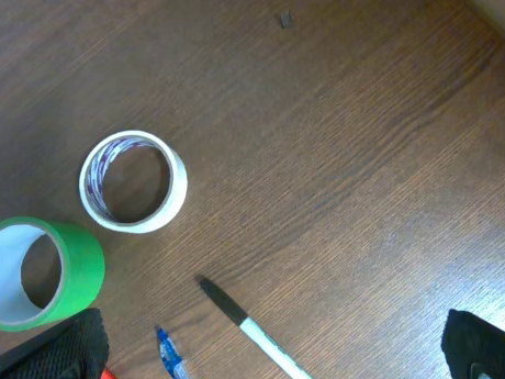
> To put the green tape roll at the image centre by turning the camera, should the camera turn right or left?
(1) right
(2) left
2
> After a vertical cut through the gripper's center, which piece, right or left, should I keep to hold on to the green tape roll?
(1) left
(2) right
1
